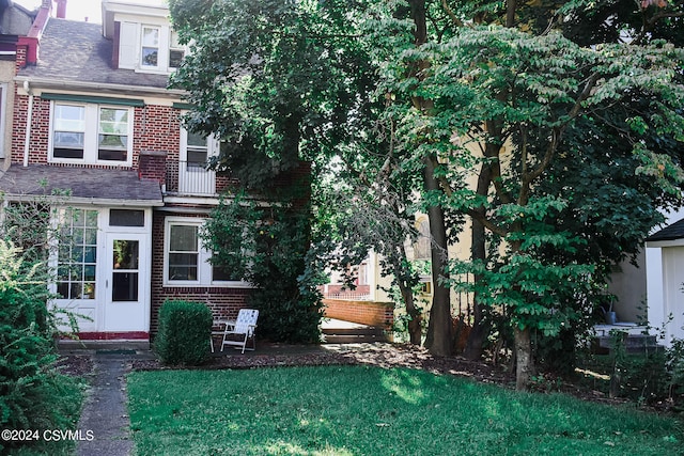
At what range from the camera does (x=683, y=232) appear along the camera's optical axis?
10141 millimetres

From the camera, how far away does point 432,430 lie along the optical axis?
6984 mm

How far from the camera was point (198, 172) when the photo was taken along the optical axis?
1636cm

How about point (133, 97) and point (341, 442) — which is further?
point (133, 97)

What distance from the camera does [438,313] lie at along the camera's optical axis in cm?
1394

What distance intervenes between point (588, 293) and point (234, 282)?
894 cm

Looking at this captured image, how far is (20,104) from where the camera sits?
601 inches

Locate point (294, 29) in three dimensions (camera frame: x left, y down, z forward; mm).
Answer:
(953, -3984, 12242)

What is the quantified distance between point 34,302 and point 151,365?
5.59m

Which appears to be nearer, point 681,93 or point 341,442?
point 341,442

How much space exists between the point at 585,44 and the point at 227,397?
8.60 m

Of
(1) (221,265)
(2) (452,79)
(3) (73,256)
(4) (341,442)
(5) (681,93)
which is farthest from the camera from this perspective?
(1) (221,265)

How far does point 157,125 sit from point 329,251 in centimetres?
750

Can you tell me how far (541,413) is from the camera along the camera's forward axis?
7.88 m

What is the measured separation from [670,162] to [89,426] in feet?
26.1

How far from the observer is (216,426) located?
6.99 metres

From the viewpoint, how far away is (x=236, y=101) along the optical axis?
13531 mm

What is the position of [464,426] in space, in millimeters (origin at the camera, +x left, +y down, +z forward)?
(-1439, 2338, 7184)

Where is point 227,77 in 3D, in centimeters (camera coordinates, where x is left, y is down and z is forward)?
(243, -319, 1294)

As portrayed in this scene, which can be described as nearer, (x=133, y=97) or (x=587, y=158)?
(x=587, y=158)

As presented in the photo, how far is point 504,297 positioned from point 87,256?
970 centimetres

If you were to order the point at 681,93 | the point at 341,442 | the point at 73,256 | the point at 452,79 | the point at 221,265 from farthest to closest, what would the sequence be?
1. the point at 221,265
2. the point at 73,256
3. the point at 452,79
4. the point at 681,93
5. the point at 341,442

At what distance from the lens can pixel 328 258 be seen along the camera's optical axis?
37.4 feet
